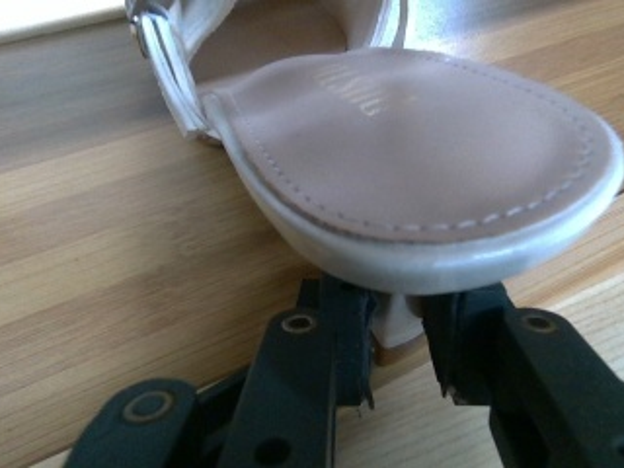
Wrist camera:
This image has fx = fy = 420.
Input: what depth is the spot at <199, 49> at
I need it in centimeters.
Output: Its depth is about 18.7 centimeters.
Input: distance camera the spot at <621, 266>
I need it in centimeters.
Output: Approximately 12.4 centimeters.
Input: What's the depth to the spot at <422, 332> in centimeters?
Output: 9.5 centimeters or so.
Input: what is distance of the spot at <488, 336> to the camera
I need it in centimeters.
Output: Roughly 7.5 centimeters.
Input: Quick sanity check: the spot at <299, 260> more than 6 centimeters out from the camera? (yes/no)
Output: Yes.
